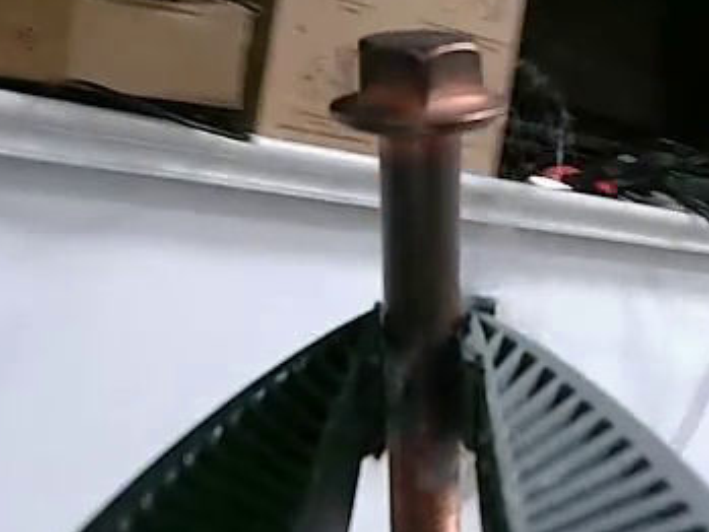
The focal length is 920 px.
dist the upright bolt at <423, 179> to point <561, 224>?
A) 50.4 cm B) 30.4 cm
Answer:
A) 50.4 cm
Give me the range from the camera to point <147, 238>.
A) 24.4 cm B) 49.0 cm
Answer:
B) 49.0 cm
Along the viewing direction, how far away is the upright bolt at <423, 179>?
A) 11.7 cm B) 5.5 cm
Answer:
A) 11.7 cm
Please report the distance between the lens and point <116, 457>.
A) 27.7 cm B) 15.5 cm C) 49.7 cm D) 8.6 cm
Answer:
C) 49.7 cm
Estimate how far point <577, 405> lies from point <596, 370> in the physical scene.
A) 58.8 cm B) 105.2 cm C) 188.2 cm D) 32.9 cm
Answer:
A) 58.8 cm
